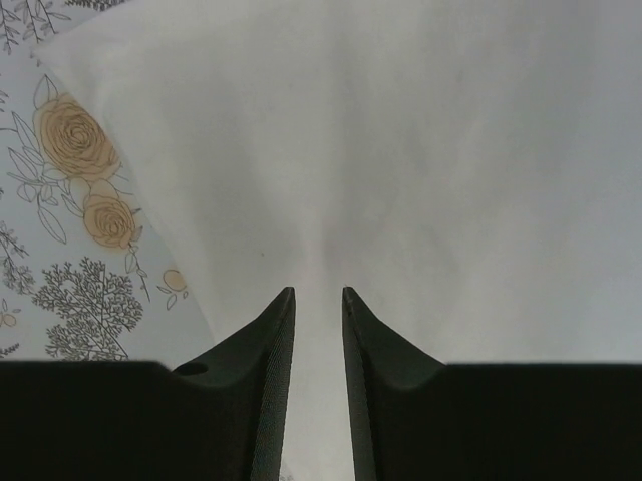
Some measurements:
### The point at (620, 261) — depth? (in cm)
18.8 cm

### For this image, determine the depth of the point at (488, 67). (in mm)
162 mm

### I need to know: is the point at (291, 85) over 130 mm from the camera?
yes

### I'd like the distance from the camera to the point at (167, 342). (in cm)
21.8 cm

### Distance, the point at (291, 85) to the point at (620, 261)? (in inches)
6.9 in

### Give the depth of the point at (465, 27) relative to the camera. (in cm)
15.7 cm

